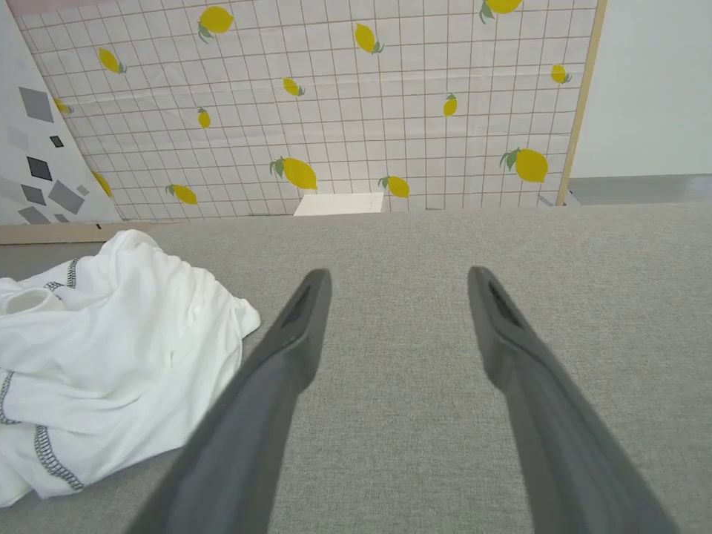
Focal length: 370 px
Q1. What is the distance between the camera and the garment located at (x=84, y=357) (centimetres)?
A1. 21.7 centimetres

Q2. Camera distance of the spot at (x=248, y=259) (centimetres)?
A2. 39.3 centimetres

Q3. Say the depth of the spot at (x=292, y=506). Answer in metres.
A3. 0.198 metres

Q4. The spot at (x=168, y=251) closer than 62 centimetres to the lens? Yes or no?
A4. Yes

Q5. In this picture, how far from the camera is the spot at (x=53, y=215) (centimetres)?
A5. 115.0 centimetres

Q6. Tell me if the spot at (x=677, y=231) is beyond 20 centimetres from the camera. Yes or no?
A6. Yes

